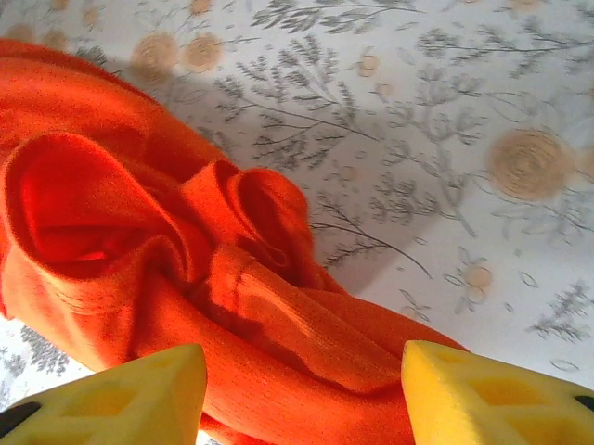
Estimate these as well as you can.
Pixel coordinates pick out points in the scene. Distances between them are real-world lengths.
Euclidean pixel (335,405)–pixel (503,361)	12.2 centimeters
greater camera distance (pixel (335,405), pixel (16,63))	Pixel (16,63)
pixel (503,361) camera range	19.0 centimeters
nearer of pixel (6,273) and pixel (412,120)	Pixel (6,273)
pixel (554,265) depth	18.5 centimeters
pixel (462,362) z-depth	7.6 centimeters
